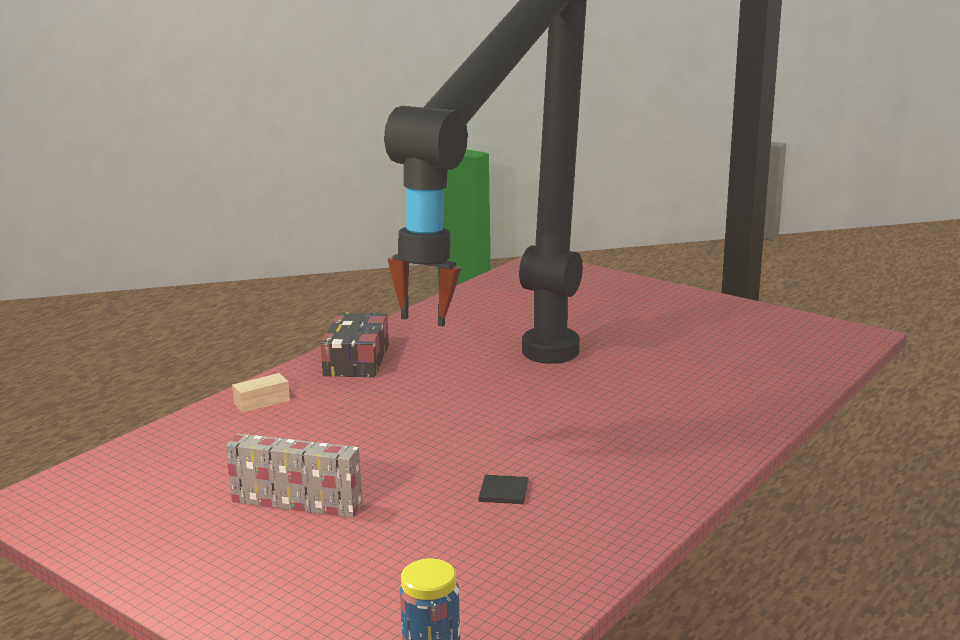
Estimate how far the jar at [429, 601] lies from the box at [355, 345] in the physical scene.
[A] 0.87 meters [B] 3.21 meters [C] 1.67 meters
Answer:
A
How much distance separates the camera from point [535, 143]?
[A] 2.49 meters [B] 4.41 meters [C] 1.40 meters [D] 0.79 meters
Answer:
B
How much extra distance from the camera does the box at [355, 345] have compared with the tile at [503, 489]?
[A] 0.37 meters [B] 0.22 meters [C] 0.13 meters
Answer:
A
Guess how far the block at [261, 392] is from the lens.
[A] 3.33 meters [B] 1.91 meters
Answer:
B
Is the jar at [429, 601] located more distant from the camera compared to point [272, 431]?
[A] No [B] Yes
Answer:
A
